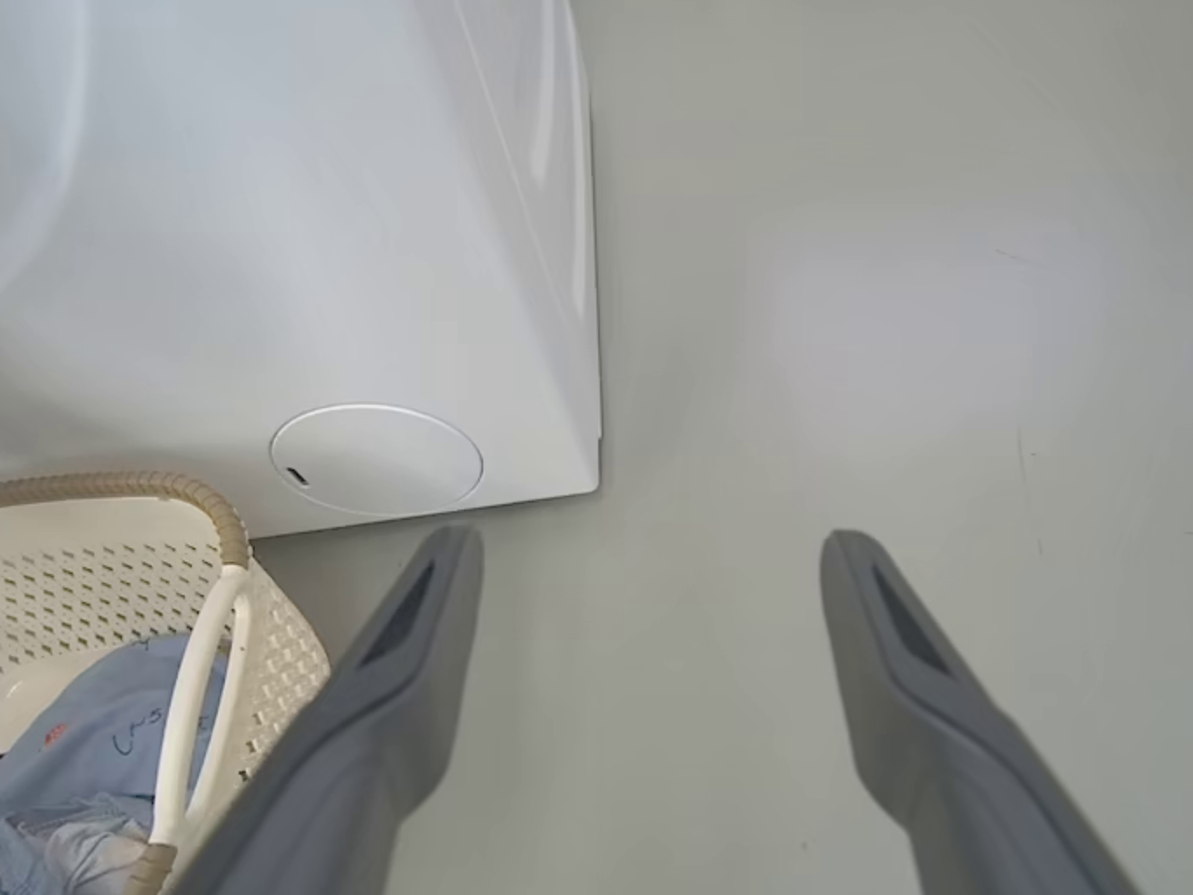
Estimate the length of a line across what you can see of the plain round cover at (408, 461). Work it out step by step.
Actual size ≈ 10.6 cm
Edge pixels: (271, 461), (482, 461)
Size in pixels = 482 - 271 = 211 px
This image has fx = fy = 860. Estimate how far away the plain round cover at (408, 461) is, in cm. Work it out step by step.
Depth = focal length * actual size / size in pixels = 860 * 10.6 / 211 = 43.2 cm
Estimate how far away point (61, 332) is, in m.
0.34
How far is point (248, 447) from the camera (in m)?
0.42
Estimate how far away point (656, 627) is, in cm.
44.0
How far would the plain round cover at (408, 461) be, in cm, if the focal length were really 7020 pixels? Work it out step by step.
Depth = focal length * actual size / size in pixels = 7020 * 10.6 / 211 = 352.7 cm
